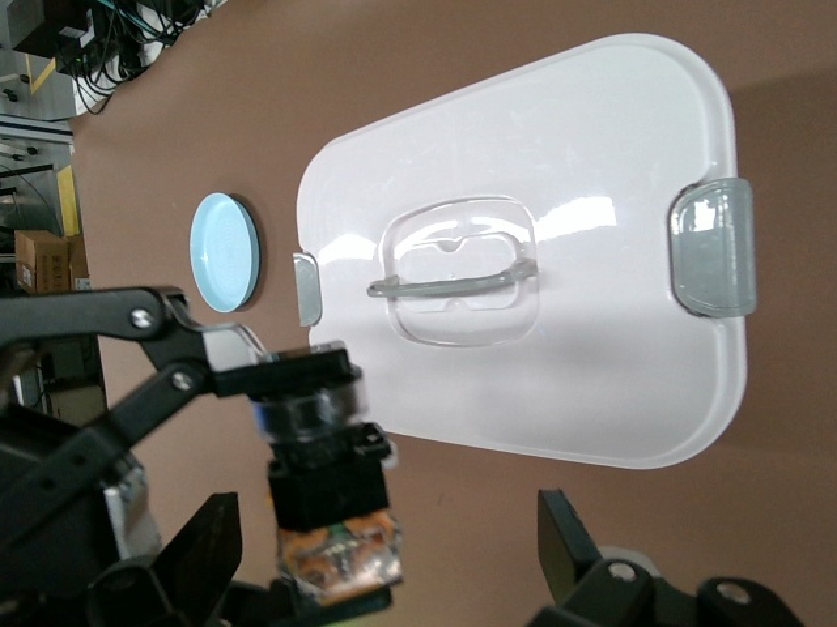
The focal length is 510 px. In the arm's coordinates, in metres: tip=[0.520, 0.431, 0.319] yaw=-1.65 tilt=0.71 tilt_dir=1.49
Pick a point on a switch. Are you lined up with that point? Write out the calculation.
Switch: pixel (327, 490)
Spot straight below the gripper: (388, 499)
Error right in the image ≈ -0.001 m
Error up in the image ≈ 0.012 m
Image right, in the arm's axes = (cos(yaw), sin(yaw)) = (cos(-1.65), sin(-1.65)) = (-0.079, -0.997)
Image up, in the arm's axes = (-sin(yaw), cos(yaw)) = (0.997, -0.079)
Move = error right · image right + error up · image up = -0.001 · (-0.079, -0.997) + 0.012 · (0.997, -0.079) = (0.012, 0.000) m
Goal = tip + move = (0.520, 0.431) + (0.012, 0.000) = (0.532, 0.431) m
Length of the move = √(0.012² + 0.000²) = 0.012 m
Lined up (within 0.02 m)? 0.012 < 0.02, so yes
